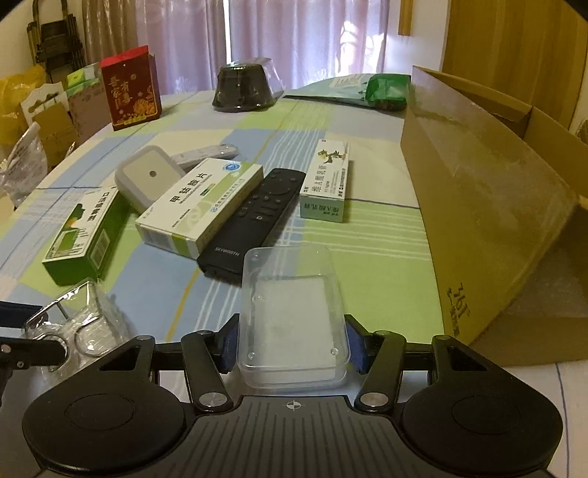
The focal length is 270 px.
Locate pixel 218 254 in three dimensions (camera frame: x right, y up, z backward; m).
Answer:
(-0.054, 0.000, -0.191)

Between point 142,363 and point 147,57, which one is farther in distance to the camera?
point 147,57

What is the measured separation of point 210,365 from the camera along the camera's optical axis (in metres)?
0.072

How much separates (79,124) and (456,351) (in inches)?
51.79

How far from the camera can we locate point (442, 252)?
0.613 feet

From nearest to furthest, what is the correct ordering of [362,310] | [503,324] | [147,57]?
[503,324] → [362,310] → [147,57]

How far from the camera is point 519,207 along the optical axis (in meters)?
0.091

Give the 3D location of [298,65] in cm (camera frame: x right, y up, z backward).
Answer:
(2.6, 98.5, -118.5)

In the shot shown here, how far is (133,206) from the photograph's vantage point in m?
0.235

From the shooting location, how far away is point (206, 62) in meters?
1.175

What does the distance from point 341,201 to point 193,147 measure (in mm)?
250

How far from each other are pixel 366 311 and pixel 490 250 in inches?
3.55

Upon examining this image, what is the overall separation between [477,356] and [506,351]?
0.295 feet

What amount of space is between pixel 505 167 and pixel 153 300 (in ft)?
0.769

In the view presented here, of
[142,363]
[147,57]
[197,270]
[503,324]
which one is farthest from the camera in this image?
[147,57]

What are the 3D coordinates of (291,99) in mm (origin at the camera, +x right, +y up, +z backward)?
(-5, 332, -518)

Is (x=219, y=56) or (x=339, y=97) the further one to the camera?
(x=219, y=56)

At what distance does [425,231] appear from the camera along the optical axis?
23.6 cm

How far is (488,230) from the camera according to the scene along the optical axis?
0.119m

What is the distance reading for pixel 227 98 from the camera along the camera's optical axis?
0.448 meters

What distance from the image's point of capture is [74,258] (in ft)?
0.552

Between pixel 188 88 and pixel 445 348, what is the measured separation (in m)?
1.686

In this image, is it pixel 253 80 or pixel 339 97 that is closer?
pixel 253 80
